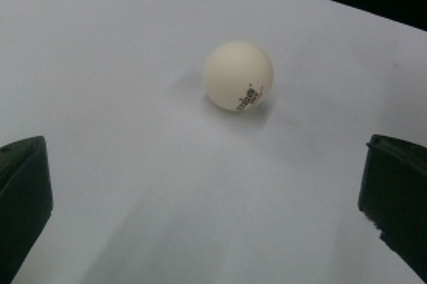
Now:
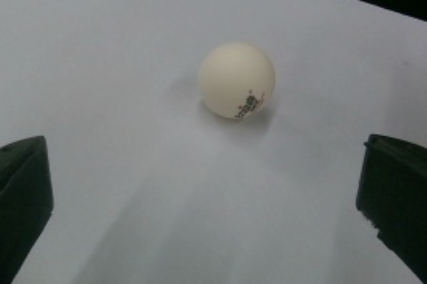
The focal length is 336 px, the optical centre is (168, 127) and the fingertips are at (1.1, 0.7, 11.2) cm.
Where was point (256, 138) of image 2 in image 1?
[255, 129]
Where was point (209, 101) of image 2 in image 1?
[212, 94]
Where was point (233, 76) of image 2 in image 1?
[235, 71]
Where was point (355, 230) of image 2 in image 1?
[354, 227]
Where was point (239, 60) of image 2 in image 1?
[240, 57]
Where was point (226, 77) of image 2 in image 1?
[228, 72]
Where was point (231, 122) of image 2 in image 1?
[232, 114]
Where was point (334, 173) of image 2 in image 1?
[330, 164]
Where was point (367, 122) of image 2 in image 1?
[360, 119]
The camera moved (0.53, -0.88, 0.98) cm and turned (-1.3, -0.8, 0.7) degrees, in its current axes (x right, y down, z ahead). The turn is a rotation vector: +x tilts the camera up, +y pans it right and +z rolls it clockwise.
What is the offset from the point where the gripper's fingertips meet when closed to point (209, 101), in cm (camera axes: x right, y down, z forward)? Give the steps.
In image 1: (212, 94)
Lens distortion: small
Corrected for the turn = (212, 94) rotated by (1.3, 0.8, -0.7) degrees = (216, 86)
Shift in y = 86 - 101 = -15 px
Pixels from centre = 86 - 127 = -41 px
Depth = (focal length * move down - pixels from centre * move ahead) / shift = (336 * (-0.88) - (-41) * 0.98) / (-15) = (-295.68 - (-40.18)) / (-15) = -255.5 / (-15) = 17.0 cm
Right of the camera = (x - centre x) * depth / focal length = (209 - 168) * 17.0 / 336 = 2.1 cm
Down from the camera = (y - centre y) * depth / focal length = (101 - 127) * 17.0 / 336 = -1.3 cm
Offset = (right, down, depth) - fingertips = (2.1, -1.3, 17.0) - (1.1, 0.7, 11.2) = (1.0, -2.0, 5.8) cm
Is that point where the fingertips would close? no
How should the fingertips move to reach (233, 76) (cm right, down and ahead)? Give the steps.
In image 1: (235, 71)
Lens distortion: small
Corrected for the turn = (235, 71) rotated by (1.3, 0.8, -0.7) degrees = (239, 62)
Shift in y = 62 - 76 = -14 px
Pixels from centre = 62 - 127 = -65 px
Depth = (focal length * move down - pixels from centre * move ahead) / shift = (336 * (-0.88) - (-65) * 0.98) / (-14) = (-295.68 - (-63.7)) / (-14) = -231.98 / (-14) = 16.6 cm
Right of the camera = (x - centre x) * depth / focal length = (233 - 168) * 16.6 / 336 = 3.2 cm
Down from the camera = (y - centre y) * depth / focal length = (76 - 127) * 16.6 / 336 = -2.5 cm
Offset = (right, down, depth) - fingertips = (3.2, -2.5, 16.6) - (1.1, 0.7, 11.2) = (2.1, -3.2, 5.4) cm
Is that point where the fingertips would close? no
